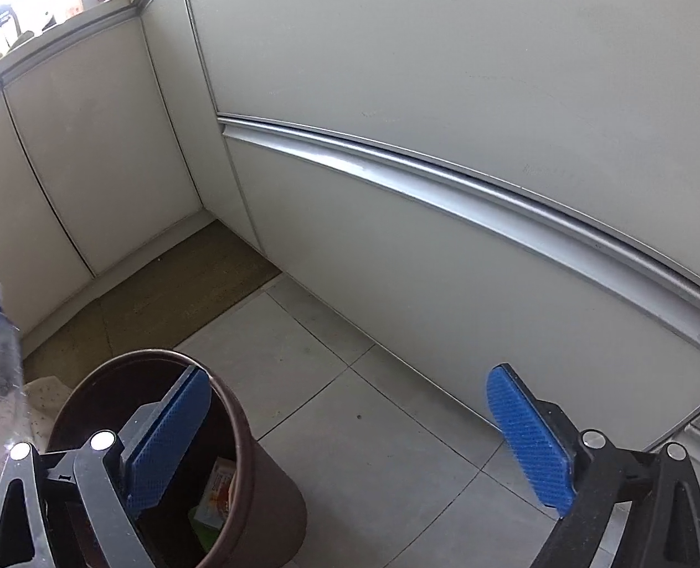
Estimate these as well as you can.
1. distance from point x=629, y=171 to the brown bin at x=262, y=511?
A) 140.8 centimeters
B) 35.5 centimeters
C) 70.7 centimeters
B
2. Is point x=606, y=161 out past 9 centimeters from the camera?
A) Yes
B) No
A
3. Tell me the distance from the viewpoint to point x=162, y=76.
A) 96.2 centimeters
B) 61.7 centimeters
B
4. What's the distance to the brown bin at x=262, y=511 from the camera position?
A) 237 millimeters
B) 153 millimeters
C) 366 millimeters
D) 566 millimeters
A
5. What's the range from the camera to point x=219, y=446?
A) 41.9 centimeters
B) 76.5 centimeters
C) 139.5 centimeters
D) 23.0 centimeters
A
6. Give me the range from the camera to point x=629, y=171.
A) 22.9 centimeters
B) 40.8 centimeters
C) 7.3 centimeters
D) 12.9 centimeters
D
